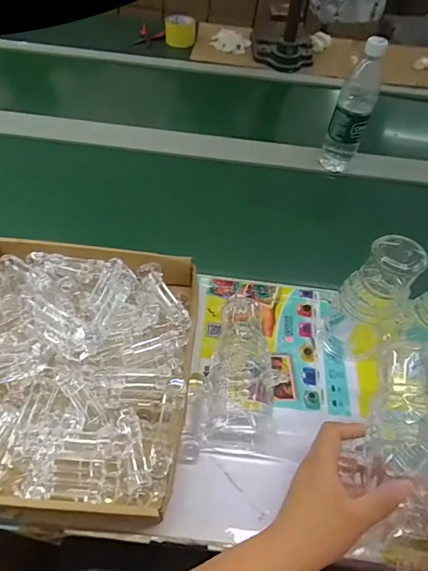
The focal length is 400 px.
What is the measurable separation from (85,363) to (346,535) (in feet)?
0.99

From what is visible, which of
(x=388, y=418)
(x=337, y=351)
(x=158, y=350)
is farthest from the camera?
(x=337, y=351)

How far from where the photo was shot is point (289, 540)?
31.9 cm

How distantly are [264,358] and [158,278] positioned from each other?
6.54 inches

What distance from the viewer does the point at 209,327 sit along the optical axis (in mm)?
532

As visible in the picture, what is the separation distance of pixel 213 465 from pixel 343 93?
25.01 inches

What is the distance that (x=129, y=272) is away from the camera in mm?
528

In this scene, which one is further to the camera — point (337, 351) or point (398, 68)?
point (398, 68)

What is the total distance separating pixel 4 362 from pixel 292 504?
1.107ft

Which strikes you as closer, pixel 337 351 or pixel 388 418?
pixel 388 418

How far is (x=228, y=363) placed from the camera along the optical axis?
1.507ft

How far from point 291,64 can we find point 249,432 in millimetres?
976

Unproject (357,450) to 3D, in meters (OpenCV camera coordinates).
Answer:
(0.137, 0.158, 0.380)

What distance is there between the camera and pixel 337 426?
1.216 ft

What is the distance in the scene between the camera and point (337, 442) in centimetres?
36.3

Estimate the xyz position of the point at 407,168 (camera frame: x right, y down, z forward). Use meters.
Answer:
(0.384, -0.233, 0.789)

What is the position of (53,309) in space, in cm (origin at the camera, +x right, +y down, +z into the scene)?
(-19.4, 2.9, 47.9)

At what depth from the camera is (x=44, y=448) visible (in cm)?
38.2

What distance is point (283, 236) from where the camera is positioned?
2.890ft

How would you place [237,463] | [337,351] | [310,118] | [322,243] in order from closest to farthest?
1. [237,463]
2. [337,351]
3. [322,243]
4. [310,118]

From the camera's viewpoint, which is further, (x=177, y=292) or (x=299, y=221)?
(x=299, y=221)

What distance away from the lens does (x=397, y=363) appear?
37.5 centimetres

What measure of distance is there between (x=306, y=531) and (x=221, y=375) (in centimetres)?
18.0
